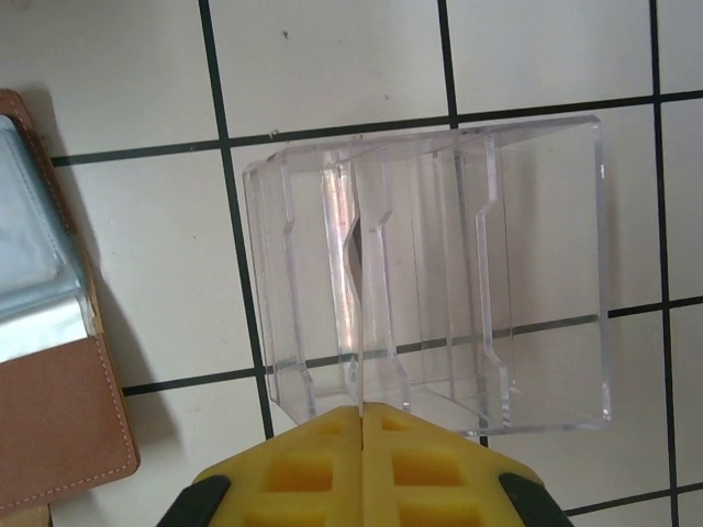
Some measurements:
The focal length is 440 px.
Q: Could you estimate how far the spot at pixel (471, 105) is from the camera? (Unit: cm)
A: Approximately 19.3 cm
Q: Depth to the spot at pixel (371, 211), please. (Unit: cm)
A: Approximately 18.5 cm
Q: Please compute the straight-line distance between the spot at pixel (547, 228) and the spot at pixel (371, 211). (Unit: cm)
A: Approximately 8.5 cm
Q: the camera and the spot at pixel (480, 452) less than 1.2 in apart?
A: No
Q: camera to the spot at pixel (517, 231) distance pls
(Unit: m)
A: Approximately 0.201 m
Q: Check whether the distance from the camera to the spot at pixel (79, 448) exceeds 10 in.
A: No
